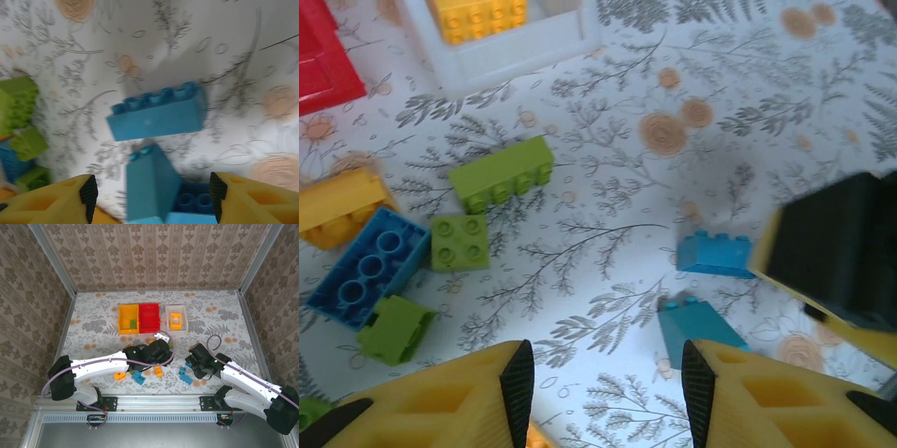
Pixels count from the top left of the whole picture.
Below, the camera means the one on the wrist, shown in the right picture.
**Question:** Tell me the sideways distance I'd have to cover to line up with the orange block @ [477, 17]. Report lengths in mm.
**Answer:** left by 91 mm

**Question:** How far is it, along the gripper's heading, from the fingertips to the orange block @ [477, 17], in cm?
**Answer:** roughly 22.6 cm

